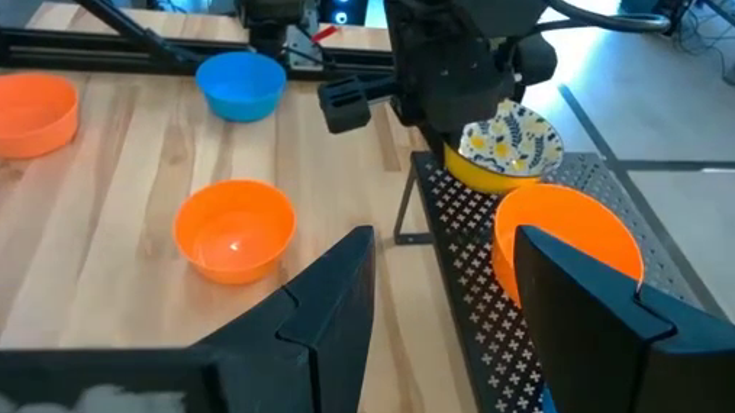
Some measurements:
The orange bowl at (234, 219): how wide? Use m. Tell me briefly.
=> roughly 0.116 m
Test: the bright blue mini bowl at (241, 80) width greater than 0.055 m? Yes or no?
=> yes
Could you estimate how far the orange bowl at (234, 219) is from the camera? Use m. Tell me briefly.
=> Depth: 0.528 m.
